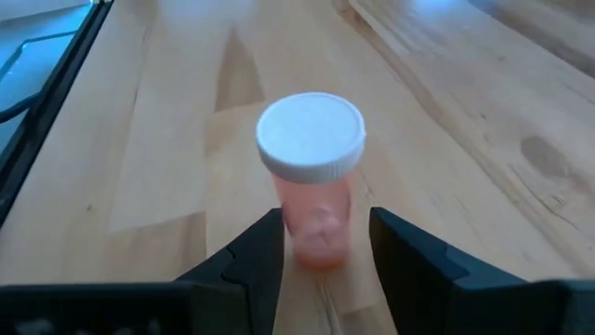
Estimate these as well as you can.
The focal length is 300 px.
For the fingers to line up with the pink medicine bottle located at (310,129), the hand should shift 0.9 centimetres left.
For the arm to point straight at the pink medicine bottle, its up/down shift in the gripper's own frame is 3.9 centimetres up.
